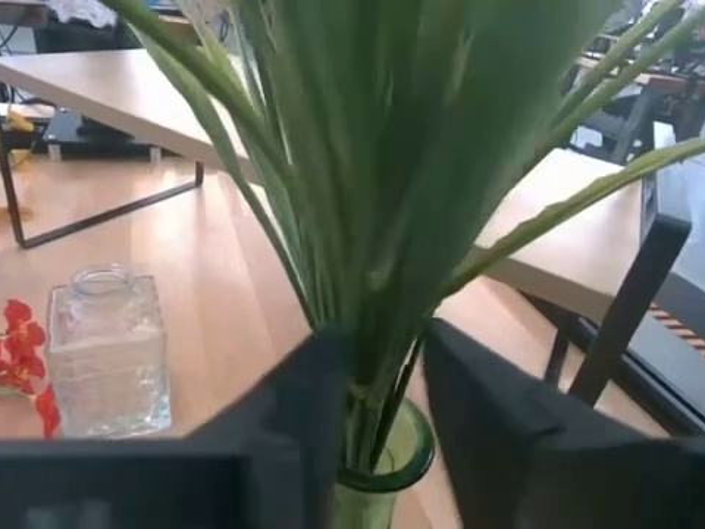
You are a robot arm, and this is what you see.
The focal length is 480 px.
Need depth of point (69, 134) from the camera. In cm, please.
About 53.2 centimetres
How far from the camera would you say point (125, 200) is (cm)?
About 46.9 centimetres
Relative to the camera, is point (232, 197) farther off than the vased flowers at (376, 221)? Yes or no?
Yes
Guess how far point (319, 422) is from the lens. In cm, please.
About 6.3 centimetres
